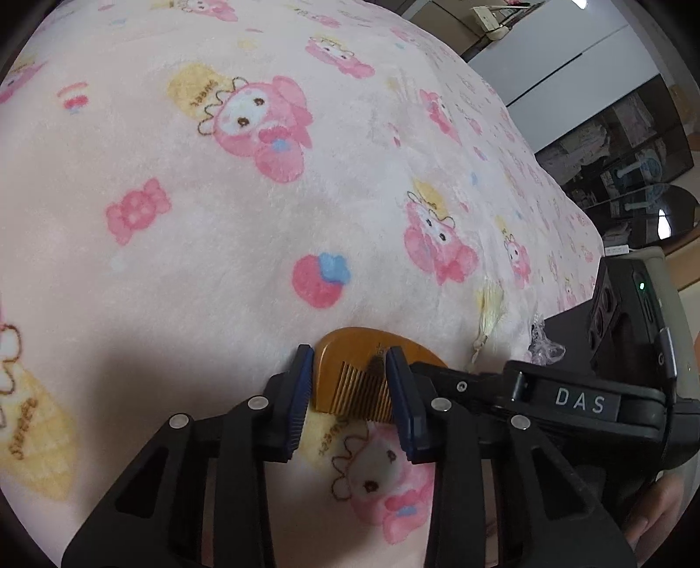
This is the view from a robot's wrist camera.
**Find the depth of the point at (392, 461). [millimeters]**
119

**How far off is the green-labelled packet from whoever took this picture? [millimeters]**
can't see any green-labelled packet

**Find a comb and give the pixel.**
(350, 379)

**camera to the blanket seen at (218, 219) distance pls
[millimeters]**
106

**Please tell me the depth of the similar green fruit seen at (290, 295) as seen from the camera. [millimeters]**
similar green fruit not visible

